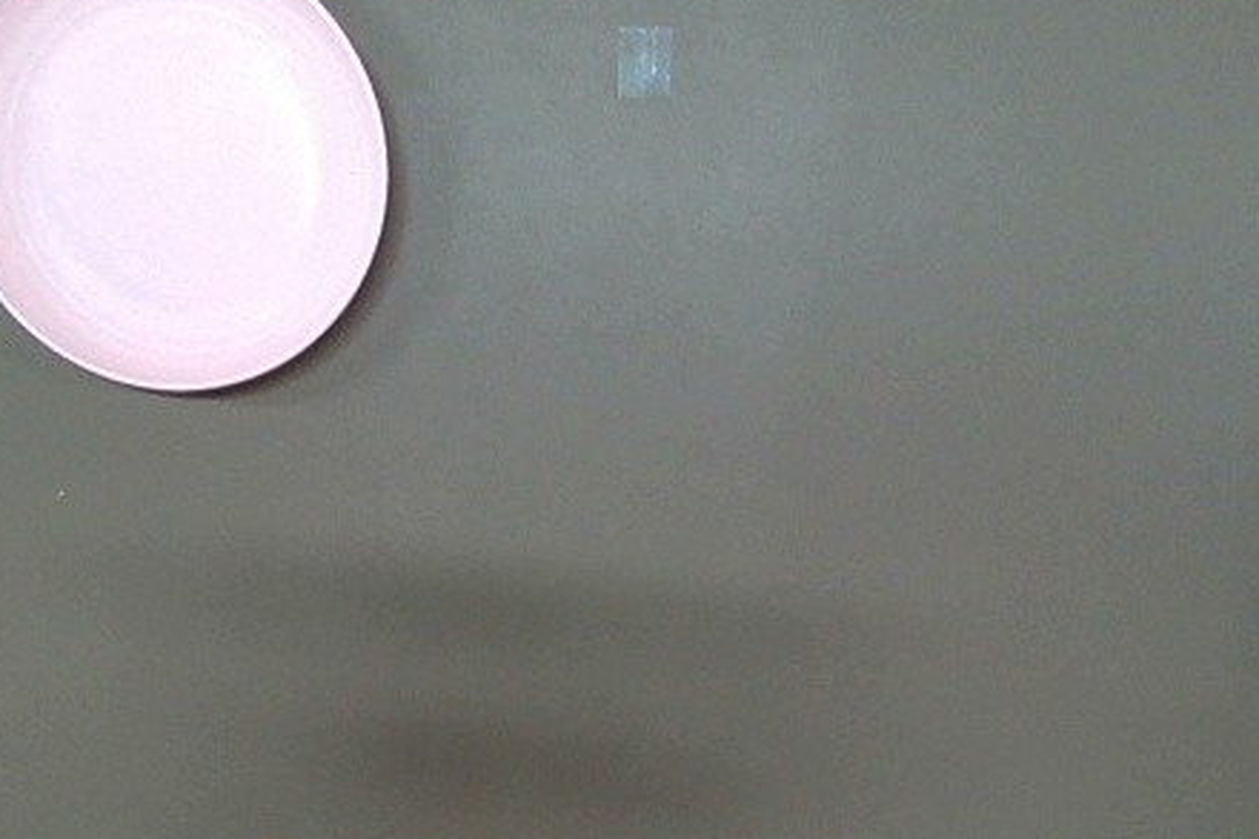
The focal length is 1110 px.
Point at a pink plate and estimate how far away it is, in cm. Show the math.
Pixel: (164, 153)
Edges: (9, 312), (318, 3)
Size in pixels = √((318 − 9)² + (312 − 3)²) = 437 px
Physical size ≈ 19.9 cm
Depth = focal length × physical size / size in pixels = 1110 × 19.9 / 437 = 50.5 cm
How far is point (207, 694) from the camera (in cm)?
56.9
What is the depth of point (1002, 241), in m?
0.523
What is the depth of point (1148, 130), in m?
0.512
